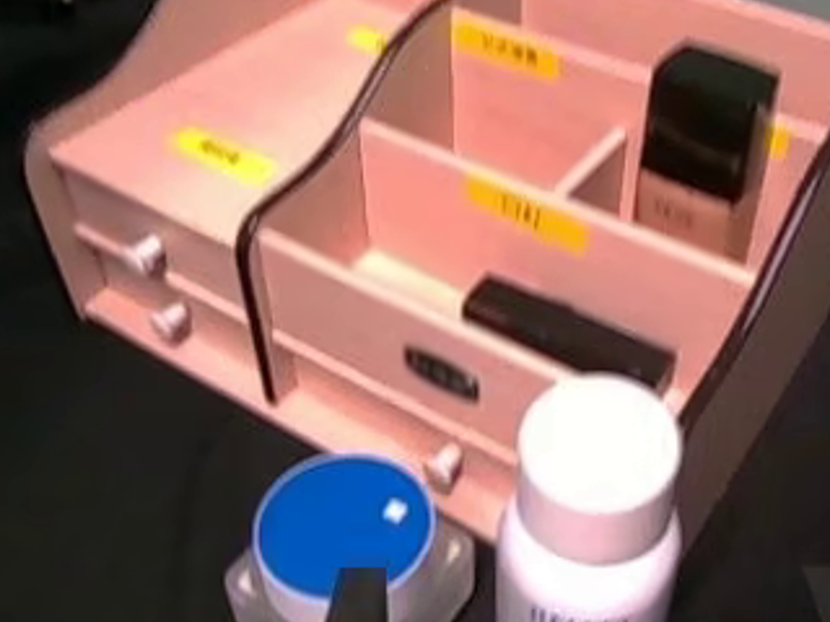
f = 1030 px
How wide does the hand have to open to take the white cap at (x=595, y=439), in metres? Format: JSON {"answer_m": 0.033}
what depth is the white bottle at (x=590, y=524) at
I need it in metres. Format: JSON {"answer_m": 0.215}
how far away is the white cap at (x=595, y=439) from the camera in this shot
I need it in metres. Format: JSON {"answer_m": 0.223}
